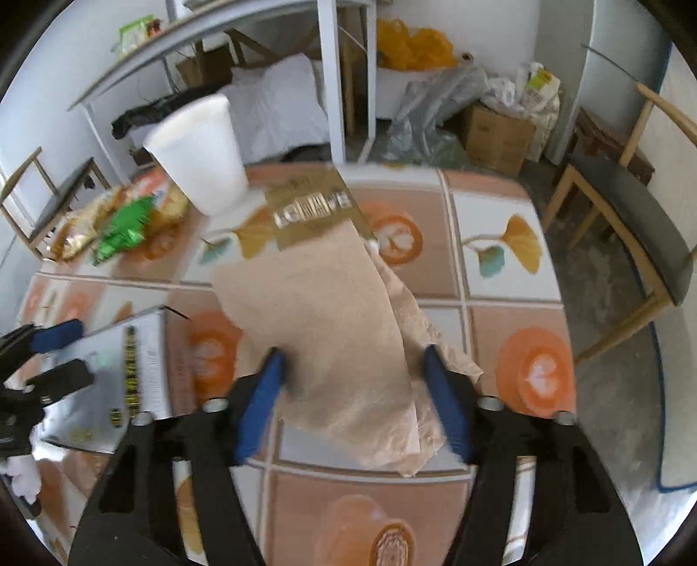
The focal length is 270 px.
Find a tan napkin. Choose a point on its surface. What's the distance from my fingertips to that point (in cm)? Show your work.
Where the fingertips would meet: pixel (358, 359), depth ≈ 12.9 cm
Tan napkin: pixel (331, 314), depth ≈ 10.3 cm
Forward = object depth - fingertip depth = 10.3 - 12.9 = -2.6 cm
Right of the fingertips ≈ -1.1 cm
Down from the fingertips ≈ -2.5 cm
Total distance = √(forward² + right² + down²) = √((-2.6)² + (-1.1)² + (-2.5)²) = 3.8 cm
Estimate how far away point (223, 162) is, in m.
0.16
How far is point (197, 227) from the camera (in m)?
0.19
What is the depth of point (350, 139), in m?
1.10
